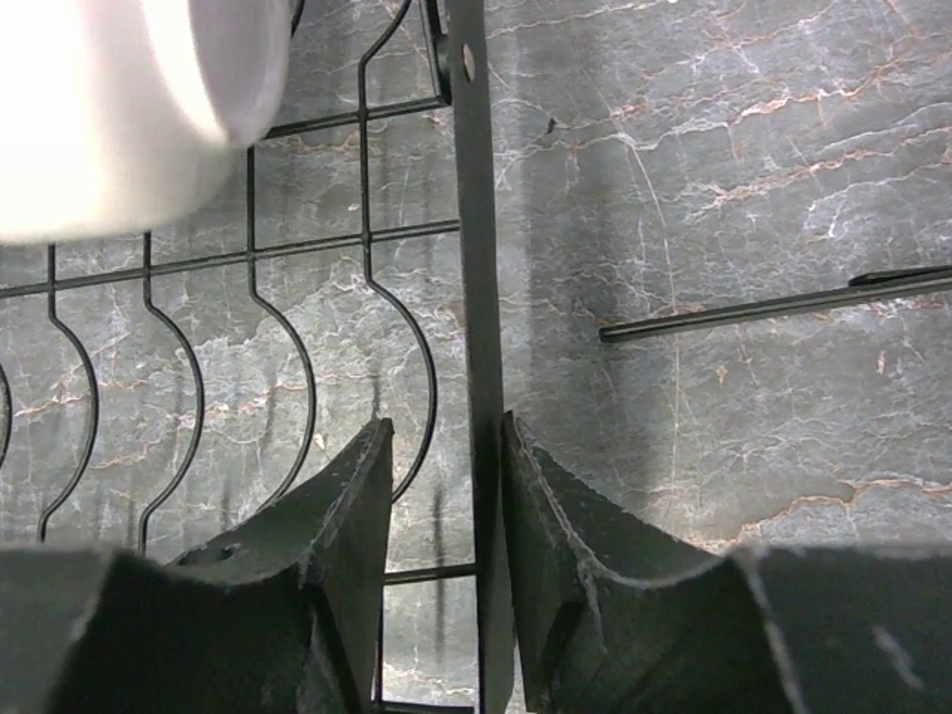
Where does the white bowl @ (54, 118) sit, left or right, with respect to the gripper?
The side of the gripper that the white bowl @ (54, 118) is on is the left.
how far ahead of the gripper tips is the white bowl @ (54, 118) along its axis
Depth-wise, along the approach, the white bowl @ (54, 118) lies in front of the fingers by 24 millimeters.
